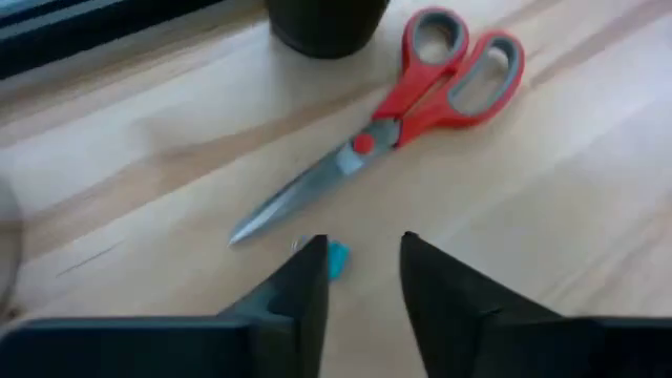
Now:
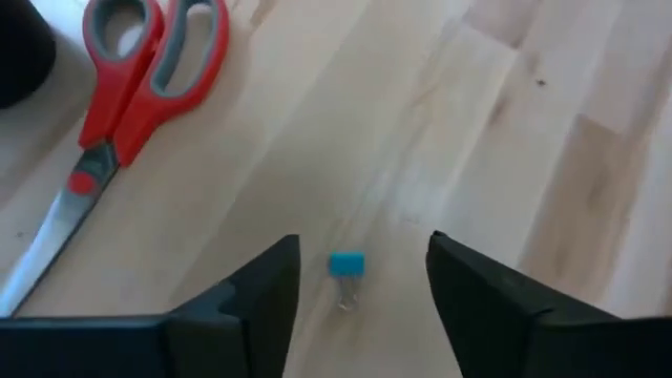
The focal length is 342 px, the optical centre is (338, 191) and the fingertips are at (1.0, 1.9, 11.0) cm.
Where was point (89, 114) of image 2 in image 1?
[391, 94]
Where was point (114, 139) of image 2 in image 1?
[401, 121]
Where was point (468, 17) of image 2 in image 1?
out of view
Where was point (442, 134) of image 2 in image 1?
out of view
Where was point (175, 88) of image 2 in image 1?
[461, 105]
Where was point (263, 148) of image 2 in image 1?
[520, 182]
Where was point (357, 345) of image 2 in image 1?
out of view
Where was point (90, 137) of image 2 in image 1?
[386, 111]
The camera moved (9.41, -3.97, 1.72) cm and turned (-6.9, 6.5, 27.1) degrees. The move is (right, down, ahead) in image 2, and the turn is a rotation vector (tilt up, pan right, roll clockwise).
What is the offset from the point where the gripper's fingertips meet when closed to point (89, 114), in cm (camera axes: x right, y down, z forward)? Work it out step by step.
Same point in image 1: (391, 94)
Lens distortion: small
Without the rotation = (391, 94) rotated by (6.9, -6.5, -27.1) degrees = (293, 44)
Disparity in x = 293 - 89 = 204 px
Pixels from centre = 293 - 338 = -45 px
Depth = (focal length * move right - pixels from centre * move ahead) / disparity = (342 * 9.41 - (-45) * 1.72) / 204 = (3218.22 - (-77.4)) / 204 = 3295.62 / 204 = 16.2 cm
Right of the camera: about -12.0 cm
Down from the camera: about -3.7 cm
From the fingertips = (right, down, depth) - fingertips = (-12.0, -3.7, 16.2) - (1.0, 1.9, 11.0) = (-13.0, -5.6, 5.2) cm
Would closing now pinch that exact spot? no
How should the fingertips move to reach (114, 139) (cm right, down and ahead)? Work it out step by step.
Same point in image 1: (401, 121)
Lens distortion: small
Without the rotation = (401, 121) rotated by (6.9, -6.5, -27.1) degrees = (315, 66)
Disparity in x = 315 - 114 = 201 px
Pixels from centre = 315 - 338 = -23 px
Depth = (focal length * move right - pixels from centre * move ahead) / disparity = (342 * 9.41 - (-23) * 1.72) / 201 = (3218.22 - (-39.56)) / 201 = 3257.78 / 201 = 16.2 cm
Right of the camera = (x - centre x) * depth / focal length = (114 - 338) * 16.2 / 342 = -10.6 cm
Down from the camera = (y - centre y) * depth / focal length = (139 - 191) * 16.2 / 342 = -2.5 cm
From the fingertips = (right, down, depth) - fingertips = (-10.6, -2.5, 16.2) - (1.0, 1.9, 11.0) = (-11.6, -4.4, 5.2) cm
Would closing now pinch that exact spot? no
